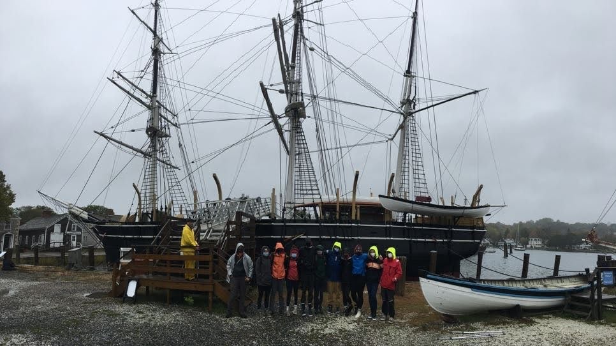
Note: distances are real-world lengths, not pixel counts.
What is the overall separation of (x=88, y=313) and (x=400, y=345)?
7.72 m

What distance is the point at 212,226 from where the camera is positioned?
16.7 metres

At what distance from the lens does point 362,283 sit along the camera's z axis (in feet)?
36.9

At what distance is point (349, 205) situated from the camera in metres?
22.6

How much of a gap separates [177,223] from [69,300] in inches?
193

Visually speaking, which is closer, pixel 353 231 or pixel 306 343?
pixel 306 343

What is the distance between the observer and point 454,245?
23.3 m

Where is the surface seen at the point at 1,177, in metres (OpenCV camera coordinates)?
(-34.95, 0.55, 47.97)

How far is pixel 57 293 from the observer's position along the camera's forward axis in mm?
13984

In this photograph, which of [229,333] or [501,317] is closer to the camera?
[229,333]

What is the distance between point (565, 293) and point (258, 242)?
497 inches

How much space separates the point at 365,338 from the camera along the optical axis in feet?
29.9

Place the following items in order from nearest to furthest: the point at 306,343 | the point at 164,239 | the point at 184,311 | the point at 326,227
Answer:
the point at 306,343 < the point at 184,311 < the point at 164,239 < the point at 326,227

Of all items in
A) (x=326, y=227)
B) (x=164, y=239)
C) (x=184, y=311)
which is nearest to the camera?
(x=184, y=311)

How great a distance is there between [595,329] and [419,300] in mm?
5178

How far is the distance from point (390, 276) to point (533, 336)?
11.0ft

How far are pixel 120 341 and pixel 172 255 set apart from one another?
402cm

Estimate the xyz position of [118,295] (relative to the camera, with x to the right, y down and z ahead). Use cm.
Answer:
(-578, 372, 1281)

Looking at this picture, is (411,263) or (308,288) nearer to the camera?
(308,288)

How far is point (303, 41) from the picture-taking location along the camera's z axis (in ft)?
84.9

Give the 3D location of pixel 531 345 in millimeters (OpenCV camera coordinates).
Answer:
(4580, 3534, 8617)

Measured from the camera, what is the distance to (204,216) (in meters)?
18.0

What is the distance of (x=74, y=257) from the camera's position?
80.4 ft
